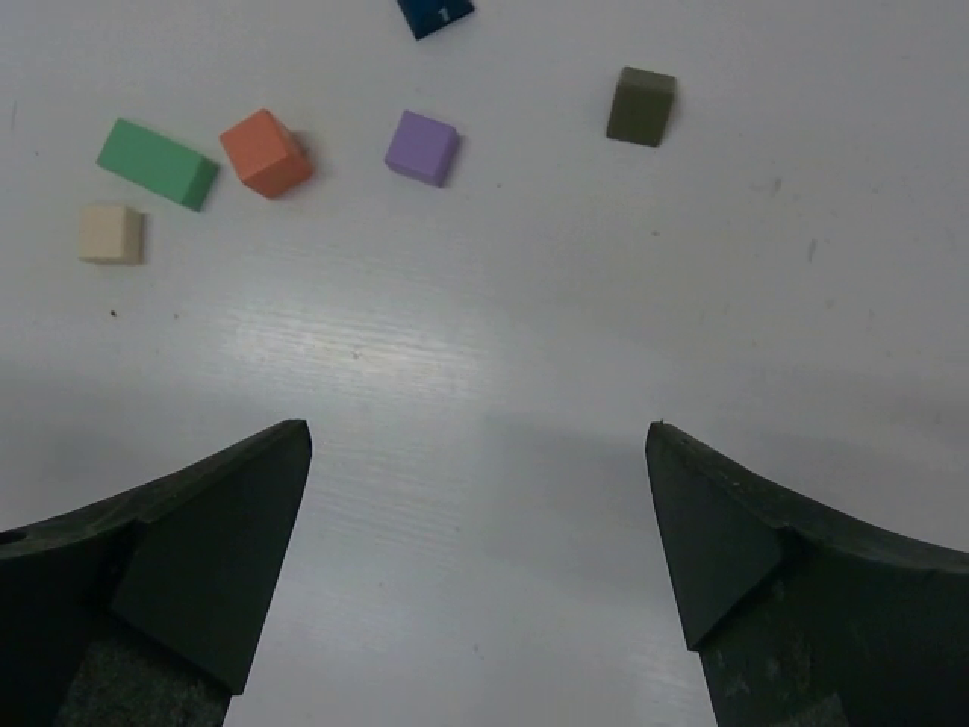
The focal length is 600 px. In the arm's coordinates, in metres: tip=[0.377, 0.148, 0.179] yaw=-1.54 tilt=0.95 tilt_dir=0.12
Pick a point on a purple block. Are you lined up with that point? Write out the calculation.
Purple block: pixel (421, 147)
Where the gripper would land, going straight down: (527, 420)
Gap right in the image ≈ -0.054 m
Gap up in the image ≈ 0.141 m
Image right, in the arm's axes = (cos(yaw), sin(yaw)) = (cos(-1.54), sin(-1.54)) = (0.031, -1.000)
Image up, in the arm's axes = (-sin(yaw), cos(yaw)) = (1.000, 0.031)
Move = gap right × image right + gap up × image up = -0.054 × (0.031, -1.000) + 0.141 × (1.000, 0.031) = (0.139, 0.058) m
Target = tip + move = (0.377, 0.148) + (0.139, 0.058) = (0.516, 0.206) m
Length of the move = √(0.139² + 0.058²) = 0.151 m
Lined up (within 0.02 m)? 0.151 ≥ 0.02, so no
